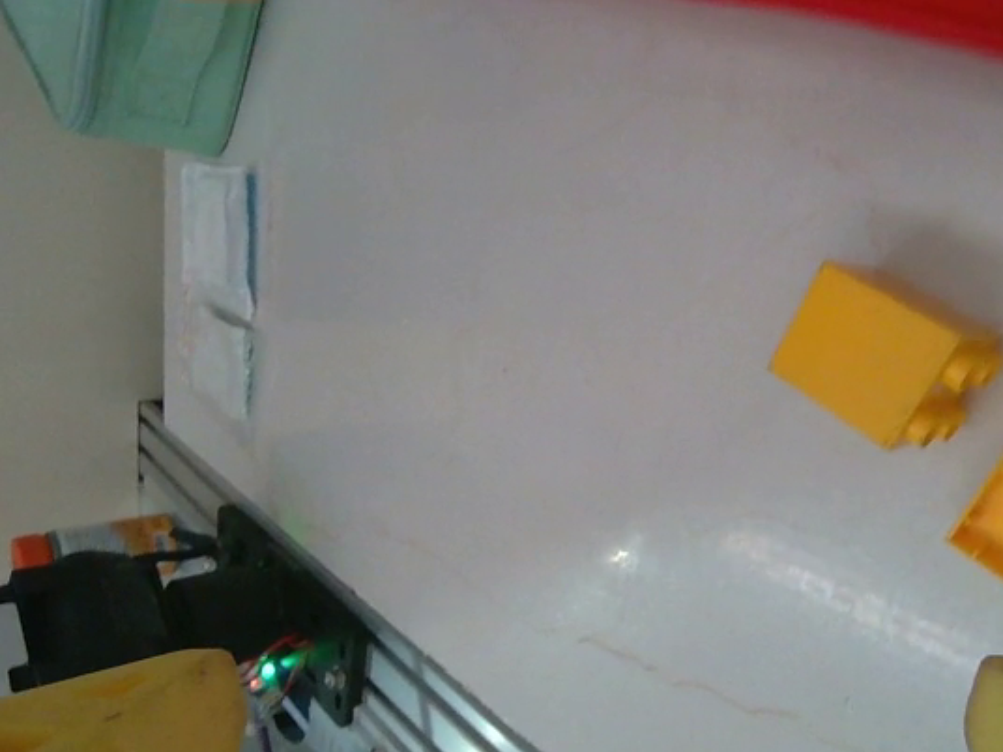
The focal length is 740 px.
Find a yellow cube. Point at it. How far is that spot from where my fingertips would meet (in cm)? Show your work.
Where the fingertips would meet: pixel (605, 689), depth ≈ 9.4 cm
Yellow cube: pixel (880, 352), depth ≈ 17.3 cm
Forward = object depth − fingertip depth = 17.3 − 9.4 = 7.9 cm
Right of the fingertips ≈ 6.6 cm
Down from the fingertips ≈ -5.1 cm
Straight-line distance = √(forward² + right² + down²) = √(7.9² + 6.6² + (-5.1)²) = 11.5 cm
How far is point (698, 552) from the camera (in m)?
0.25
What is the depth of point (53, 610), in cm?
37.4
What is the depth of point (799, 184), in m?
0.22
